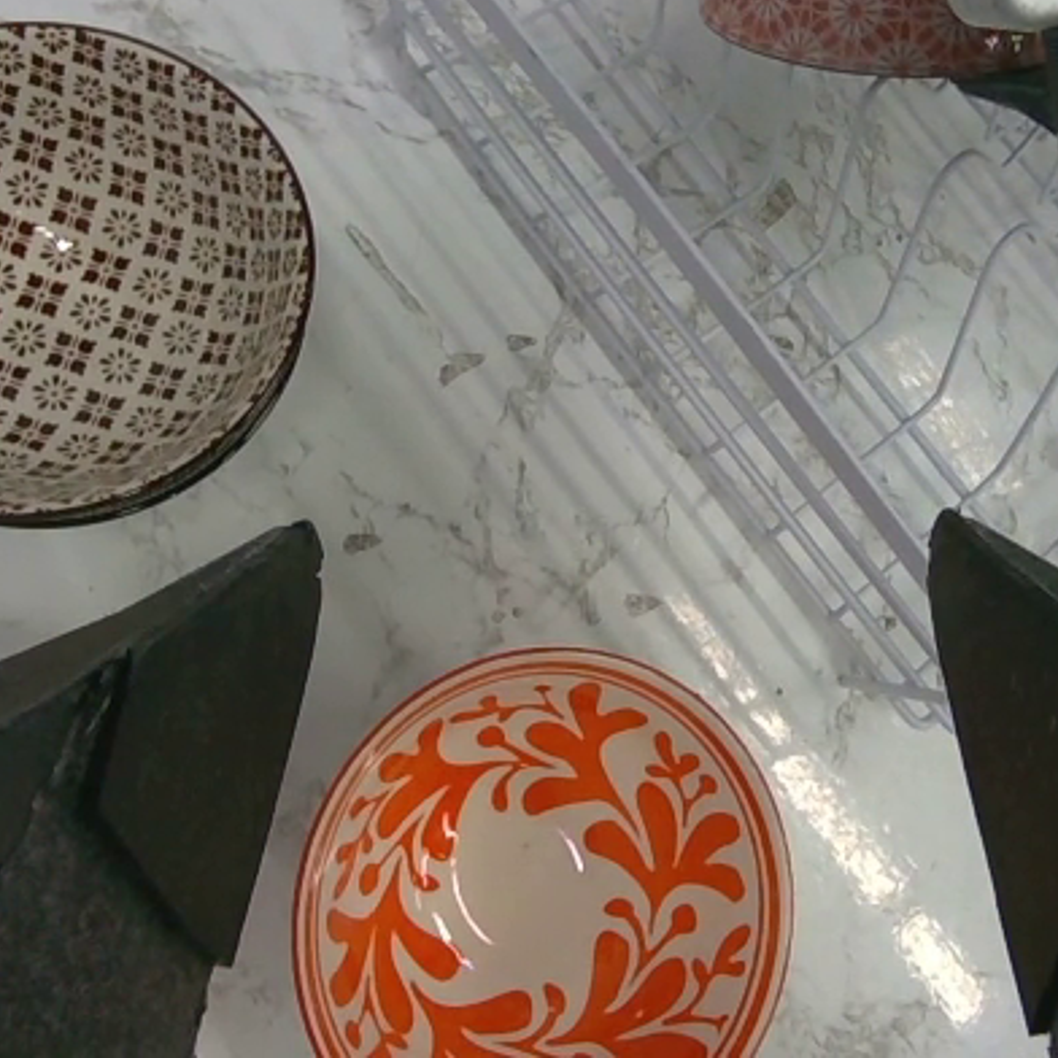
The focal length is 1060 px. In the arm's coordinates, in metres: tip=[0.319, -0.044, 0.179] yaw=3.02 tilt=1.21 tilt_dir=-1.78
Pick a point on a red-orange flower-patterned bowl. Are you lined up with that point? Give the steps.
Red-orange flower-patterned bowl: at (549, 870)
Spot straight below the gripper: (527, 636)
Gap right in the image ~ 0.014 m
Gap up in the image ~ -0.056 m
Image right, in the arm's axes = (cos(yaw), sin(yaw)) = (cos(3.02), sin(3.02)) = (-0.993, 0.121)
Image up, in the arm's axes = (-sin(yaw), cos(yaw)) = (-0.121, -0.993)
Move = gap right * image right + gap up * image up = 0.014 * (-0.993, 0.121) + (-0.056) * (-0.121, -0.993) = (-0.007, 0.057) m
New position = tip + move = (0.319, -0.044) + (-0.007, 0.057) = (0.312, 0.013) m
Length of the move = sqrt((-0.007)**2 + 0.057**2) = 0.057 m
Lined up (within 0.02 m)? 0.057 >= 0.02, so no
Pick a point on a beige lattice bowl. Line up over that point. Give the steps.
Beige lattice bowl: at (33, 236)
Spot straight below the gripper: (527, 636)
Gap right in the image ~ -0.130 m
Gap up in the image ~ 0.103 m
Image right, in the arm's axes = (cos(yaw), sin(yaw)) = (cos(3.02), sin(3.02)) = (-0.993, 0.121)
Image up, in the arm's axes = (-sin(yaw), cos(yaw)) = (-0.121, -0.993)
Move = gap right * image right + gap up * image up = -0.130 * (-0.993, 0.121) + 0.103 * (-0.121, -0.993) = (0.117, -0.118) m
New position = tip + move = (0.319, -0.044) + (0.117, -0.118) = (0.436, -0.162) m
Length of the move = sqrt(0.117**2 + (-0.118)**2) = 0.166 m
Lined up to begin with (within 0.02 m)? 0.166 >= 0.02, so no
